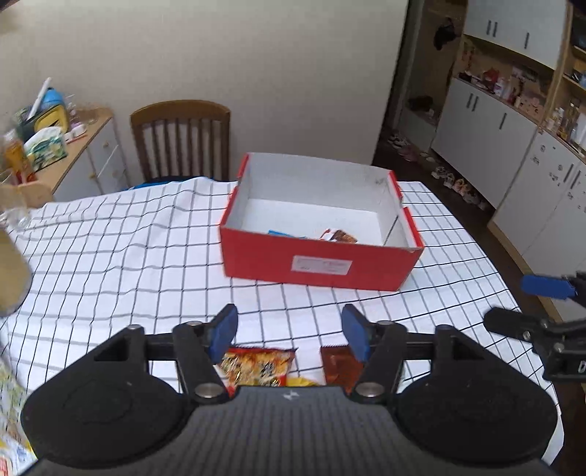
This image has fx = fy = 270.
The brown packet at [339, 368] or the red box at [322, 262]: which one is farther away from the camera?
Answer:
The red box, I'd say.
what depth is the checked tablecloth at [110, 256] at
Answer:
The camera is 41.5 centimeters from the checked tablecloth at [110, 256].
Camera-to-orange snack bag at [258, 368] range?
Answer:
That's 26.6 centimeters.
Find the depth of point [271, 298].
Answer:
Maybe 39.9 centimeters.
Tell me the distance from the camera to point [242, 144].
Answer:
Estimated at 119.9 centimeters.
